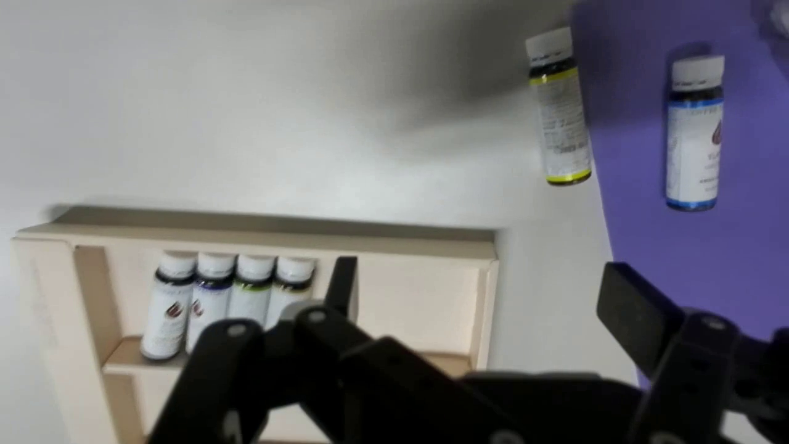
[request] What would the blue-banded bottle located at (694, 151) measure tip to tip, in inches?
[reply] ~3.1 inches
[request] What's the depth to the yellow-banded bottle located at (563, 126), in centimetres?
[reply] ~23.5 centimetres
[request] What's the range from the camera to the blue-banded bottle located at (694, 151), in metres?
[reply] ~0.233 metres
